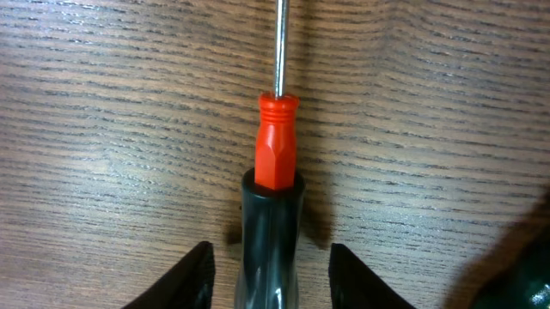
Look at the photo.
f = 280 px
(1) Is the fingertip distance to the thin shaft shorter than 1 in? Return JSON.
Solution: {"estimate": false}
